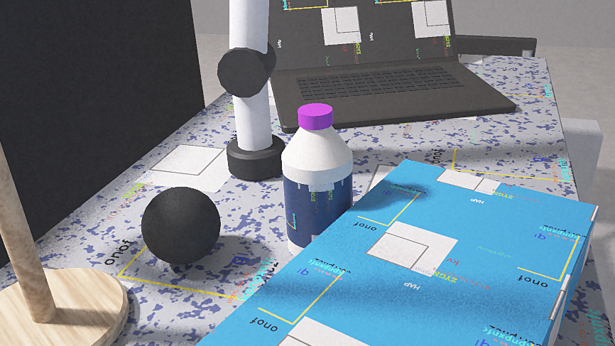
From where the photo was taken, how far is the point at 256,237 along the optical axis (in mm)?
550

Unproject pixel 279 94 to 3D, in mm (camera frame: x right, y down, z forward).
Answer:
(-46, -129, 889)

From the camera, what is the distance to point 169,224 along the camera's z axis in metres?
0.473

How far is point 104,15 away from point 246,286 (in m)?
0.673

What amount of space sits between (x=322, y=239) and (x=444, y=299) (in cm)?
11.2

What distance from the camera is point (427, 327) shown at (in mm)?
352

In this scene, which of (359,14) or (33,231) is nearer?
(33,231)

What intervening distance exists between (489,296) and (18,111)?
0.713 metres

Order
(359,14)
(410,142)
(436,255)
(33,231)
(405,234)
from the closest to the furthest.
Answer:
(436,255)
(405,234)
(410,142)
(33,231)
(359,14)

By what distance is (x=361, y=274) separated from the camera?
0.402 m

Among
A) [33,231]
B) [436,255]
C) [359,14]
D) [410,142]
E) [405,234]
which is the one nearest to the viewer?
[436,255]

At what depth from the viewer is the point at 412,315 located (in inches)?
14.27

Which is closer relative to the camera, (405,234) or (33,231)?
(405,234)

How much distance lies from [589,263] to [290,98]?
1.683 ft

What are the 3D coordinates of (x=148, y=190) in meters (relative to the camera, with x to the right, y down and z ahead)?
(-0.190, 0.020, 0.647)

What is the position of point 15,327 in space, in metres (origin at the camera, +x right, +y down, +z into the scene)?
(-0.231, 0.123, 0.430)

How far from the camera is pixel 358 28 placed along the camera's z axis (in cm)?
99.2

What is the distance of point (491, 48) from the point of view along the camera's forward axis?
152.6cm

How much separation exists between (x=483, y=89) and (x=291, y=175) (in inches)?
19.95

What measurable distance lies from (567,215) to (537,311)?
132mm

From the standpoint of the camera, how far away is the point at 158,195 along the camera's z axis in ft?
1.623

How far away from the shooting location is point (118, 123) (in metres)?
1.022
